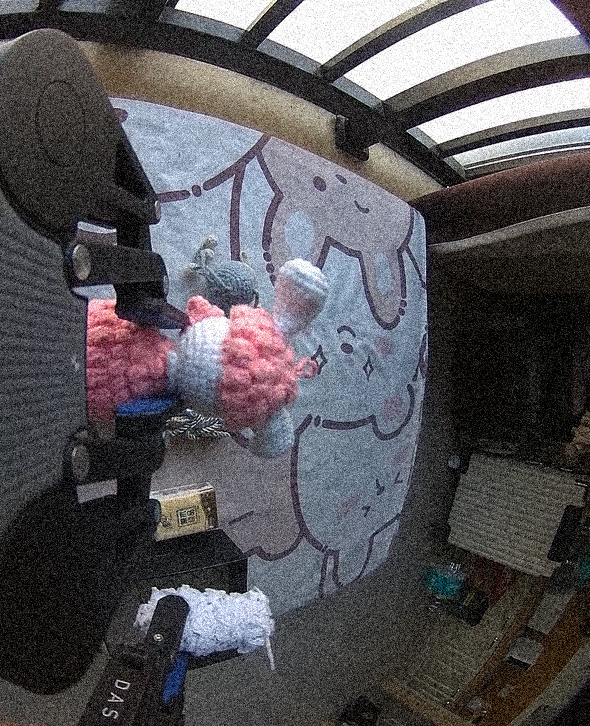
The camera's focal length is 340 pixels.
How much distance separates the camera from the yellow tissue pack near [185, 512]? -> ~0.339 m
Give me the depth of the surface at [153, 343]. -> ~0.136 m
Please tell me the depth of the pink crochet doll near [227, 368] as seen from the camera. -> ~0.131 m
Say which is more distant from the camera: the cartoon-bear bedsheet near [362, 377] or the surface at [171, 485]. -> the cartoon-bear bedsheet near [362, 377]
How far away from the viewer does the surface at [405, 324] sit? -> ~0.537 m
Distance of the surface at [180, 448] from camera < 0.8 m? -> yes
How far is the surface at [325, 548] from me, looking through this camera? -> ~0.492 m
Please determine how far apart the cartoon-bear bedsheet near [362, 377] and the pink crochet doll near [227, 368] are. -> ~0.400 m
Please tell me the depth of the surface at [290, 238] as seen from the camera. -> ~0.415 m
